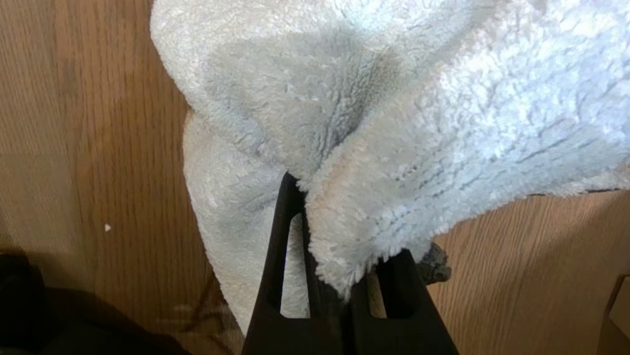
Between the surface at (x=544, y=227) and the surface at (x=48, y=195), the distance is 53.5 centimeters.
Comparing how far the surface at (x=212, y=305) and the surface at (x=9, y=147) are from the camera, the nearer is the surface at (x=9, y=147).
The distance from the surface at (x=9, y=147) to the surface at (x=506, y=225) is 52.9 centimeters.
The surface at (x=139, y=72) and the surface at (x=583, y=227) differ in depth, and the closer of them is the surface at (x=139, y=72).
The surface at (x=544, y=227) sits 51.2 centimeters from the camera.
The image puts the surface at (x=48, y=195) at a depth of 47.2 centimeters.
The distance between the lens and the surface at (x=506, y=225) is 50.9 centimeters.
